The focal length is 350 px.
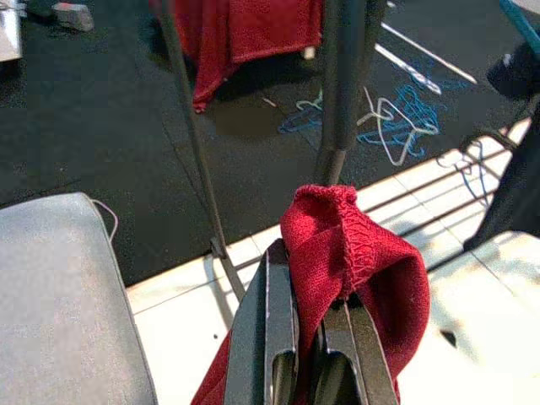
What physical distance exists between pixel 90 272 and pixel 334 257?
0.576 meters

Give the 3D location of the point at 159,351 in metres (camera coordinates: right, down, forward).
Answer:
(-0.259, 0.345, 0.791)

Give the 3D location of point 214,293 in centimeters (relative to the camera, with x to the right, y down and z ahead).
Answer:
(-14.8, 23.7, 89.1)

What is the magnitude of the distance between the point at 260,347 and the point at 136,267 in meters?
0.959

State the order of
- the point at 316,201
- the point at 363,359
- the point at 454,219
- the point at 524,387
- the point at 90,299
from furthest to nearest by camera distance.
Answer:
the point at 454,219 → the point at 524,387 → the point at 90,299 → the point at 316,201 → the point at 363,359

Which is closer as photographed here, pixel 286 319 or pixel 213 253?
pixel 286 319

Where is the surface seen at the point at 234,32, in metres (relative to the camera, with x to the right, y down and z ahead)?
(-0.132, -0.589, 1.202)

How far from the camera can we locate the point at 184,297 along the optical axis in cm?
88.2

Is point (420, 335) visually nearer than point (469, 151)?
Yes

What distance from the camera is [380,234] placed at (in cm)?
7.8

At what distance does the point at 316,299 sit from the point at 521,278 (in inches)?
43.92

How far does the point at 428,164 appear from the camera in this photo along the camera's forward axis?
1.248 metres

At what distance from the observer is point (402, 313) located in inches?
3.30

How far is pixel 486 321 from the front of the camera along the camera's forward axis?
33.59 inches

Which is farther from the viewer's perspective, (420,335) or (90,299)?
(90,299)

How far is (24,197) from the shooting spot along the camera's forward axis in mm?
1092

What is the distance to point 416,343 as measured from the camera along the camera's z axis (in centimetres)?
8.5

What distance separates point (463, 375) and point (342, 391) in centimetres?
89.2

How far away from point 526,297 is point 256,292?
1.085m

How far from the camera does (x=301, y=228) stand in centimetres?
8.8

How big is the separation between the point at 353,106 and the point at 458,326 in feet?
2.887

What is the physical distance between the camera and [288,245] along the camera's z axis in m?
0.089

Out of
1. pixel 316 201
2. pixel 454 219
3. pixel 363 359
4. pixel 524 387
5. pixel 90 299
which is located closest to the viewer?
pixel 363 359
